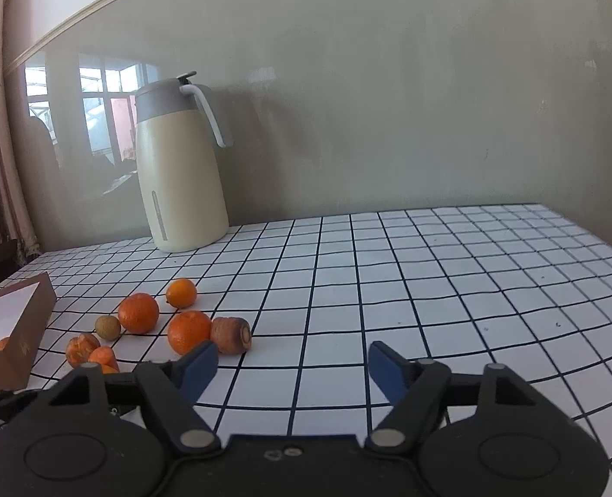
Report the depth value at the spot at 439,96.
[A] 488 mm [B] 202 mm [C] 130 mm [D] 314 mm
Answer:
A
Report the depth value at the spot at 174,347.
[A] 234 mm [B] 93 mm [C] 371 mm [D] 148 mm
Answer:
A
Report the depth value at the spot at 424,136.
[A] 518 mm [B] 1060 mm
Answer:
A
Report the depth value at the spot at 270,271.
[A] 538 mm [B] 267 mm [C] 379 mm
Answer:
C
